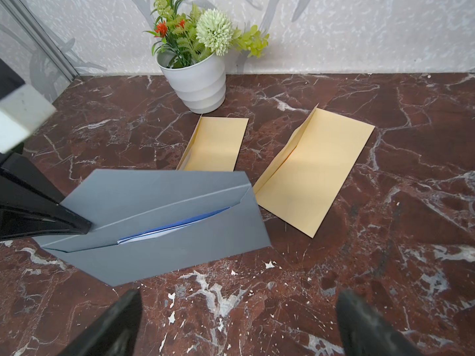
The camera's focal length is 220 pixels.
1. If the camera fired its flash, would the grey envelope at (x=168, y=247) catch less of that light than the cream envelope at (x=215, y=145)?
No.
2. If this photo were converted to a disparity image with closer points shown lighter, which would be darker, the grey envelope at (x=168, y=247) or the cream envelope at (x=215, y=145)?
The cream envelope.
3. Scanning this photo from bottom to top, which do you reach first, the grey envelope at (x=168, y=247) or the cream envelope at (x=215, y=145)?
The grey envelope.
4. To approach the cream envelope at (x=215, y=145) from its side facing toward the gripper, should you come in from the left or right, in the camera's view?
Right.
